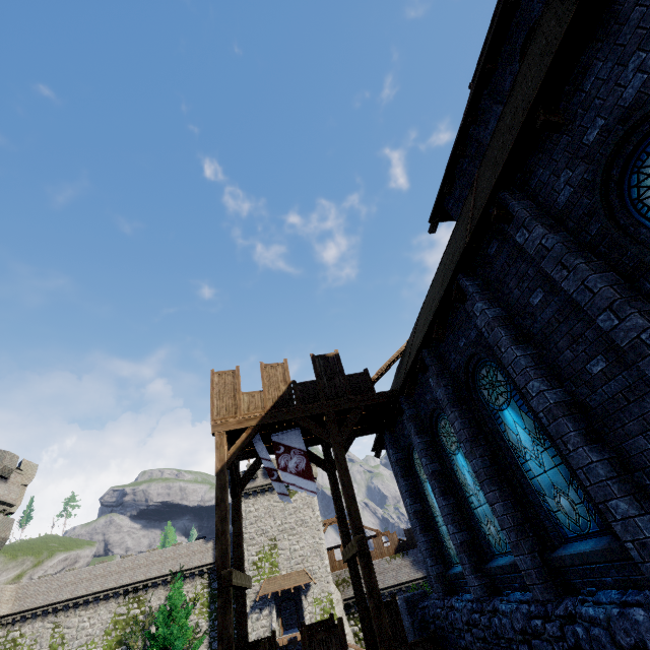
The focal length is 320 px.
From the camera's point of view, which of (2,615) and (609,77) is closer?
(609,77)

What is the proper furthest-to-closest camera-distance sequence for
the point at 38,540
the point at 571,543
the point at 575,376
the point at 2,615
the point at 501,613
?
the point at 38,540, the point at 2,615, the point at 501,613, the point at 571,543, the point at 575,376

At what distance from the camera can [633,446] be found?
468 centimetres

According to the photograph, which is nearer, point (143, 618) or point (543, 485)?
point (543, 485)

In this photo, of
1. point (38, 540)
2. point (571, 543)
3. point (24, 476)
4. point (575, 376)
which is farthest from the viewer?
point (38, 540)

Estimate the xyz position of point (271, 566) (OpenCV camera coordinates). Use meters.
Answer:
(-5.91, 26.74, 36.03)

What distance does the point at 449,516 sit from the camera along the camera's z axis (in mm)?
9633

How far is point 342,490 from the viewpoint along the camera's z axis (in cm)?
1009

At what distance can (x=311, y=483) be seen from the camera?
34.4 feet

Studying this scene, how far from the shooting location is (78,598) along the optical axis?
35.4 metres

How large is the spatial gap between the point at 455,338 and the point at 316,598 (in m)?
38.8

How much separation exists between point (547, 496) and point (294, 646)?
39136mm

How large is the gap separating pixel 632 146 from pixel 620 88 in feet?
2.60

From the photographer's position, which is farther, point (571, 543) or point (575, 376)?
point (571, 543)

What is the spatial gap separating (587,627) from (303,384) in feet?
30.0

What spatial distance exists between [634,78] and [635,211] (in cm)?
162

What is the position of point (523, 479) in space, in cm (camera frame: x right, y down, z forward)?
(425, 331, 695)

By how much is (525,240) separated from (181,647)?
27566mm

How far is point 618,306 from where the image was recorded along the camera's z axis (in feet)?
13.9

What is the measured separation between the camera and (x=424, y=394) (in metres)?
11.0

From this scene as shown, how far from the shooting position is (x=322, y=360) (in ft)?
43.2

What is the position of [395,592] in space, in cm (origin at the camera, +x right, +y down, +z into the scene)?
(776, 2941, 3572)

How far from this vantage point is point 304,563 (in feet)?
119
